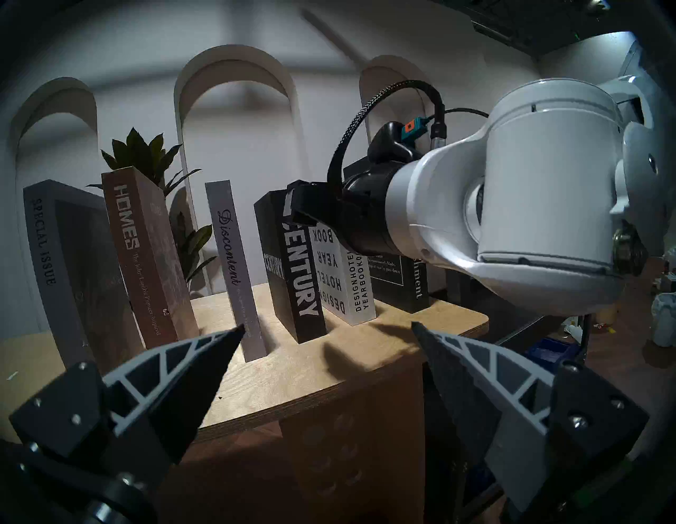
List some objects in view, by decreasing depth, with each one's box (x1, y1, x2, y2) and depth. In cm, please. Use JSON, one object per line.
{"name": "green potted plant", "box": [101, 128, 217, 284], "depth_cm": 116.0}
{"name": "blue plastic bin", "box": [524, 338, 580, 373], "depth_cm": 74.2}
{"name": "white book", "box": [310, 223, 377, 326], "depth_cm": 39.5}
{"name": "black book", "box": [254, 190, 327, 343], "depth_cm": 35.8}
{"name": "thin gray book", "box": [205, 180, 267, 362], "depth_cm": 31.7}
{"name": "brown book", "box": [102, 167, 199, 348], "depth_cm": 28.8}

